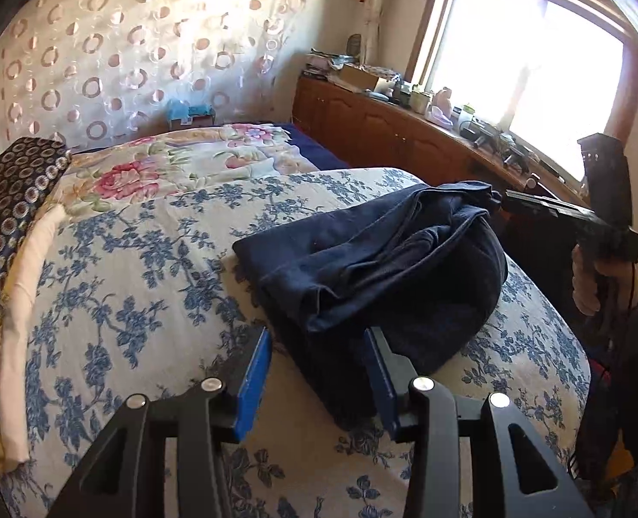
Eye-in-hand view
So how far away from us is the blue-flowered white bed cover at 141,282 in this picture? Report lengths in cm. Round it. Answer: 17 cm
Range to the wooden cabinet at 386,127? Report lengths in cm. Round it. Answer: 135 cm
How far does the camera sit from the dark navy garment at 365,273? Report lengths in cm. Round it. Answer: 16 cm
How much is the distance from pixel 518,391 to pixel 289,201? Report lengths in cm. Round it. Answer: 30 cm
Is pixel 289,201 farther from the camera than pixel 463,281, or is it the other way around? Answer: Pixel 289,201
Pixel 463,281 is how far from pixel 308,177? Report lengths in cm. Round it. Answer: 23 cm
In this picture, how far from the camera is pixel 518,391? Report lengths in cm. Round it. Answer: 16 cm
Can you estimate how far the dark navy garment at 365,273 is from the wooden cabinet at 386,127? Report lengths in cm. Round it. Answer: 146 cm
